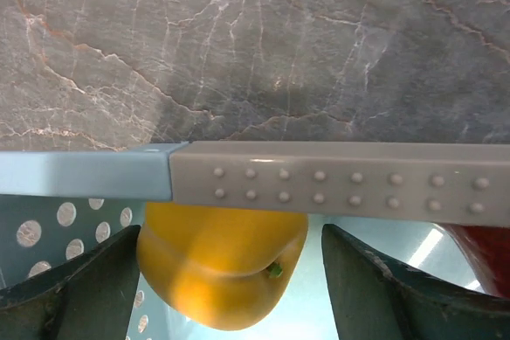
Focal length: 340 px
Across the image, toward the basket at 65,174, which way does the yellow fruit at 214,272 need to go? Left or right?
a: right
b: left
b

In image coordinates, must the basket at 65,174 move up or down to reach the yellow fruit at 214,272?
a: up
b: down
b

